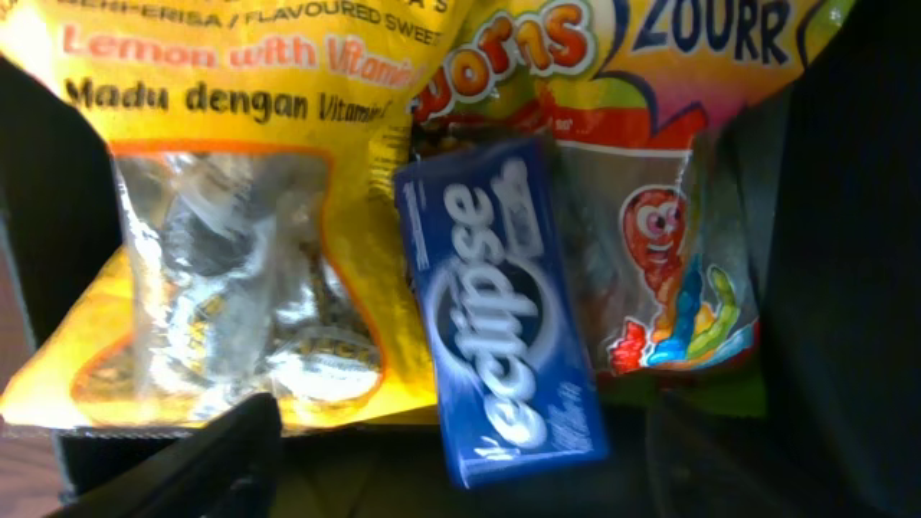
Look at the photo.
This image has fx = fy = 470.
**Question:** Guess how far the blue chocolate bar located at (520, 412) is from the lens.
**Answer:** The blue chocolate bar located at (520, 412) sits about 108mm away.

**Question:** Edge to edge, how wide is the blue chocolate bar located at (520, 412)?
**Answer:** Around 33mm, I'd say.

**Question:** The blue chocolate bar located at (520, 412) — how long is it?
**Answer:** Best guess, 76mm.

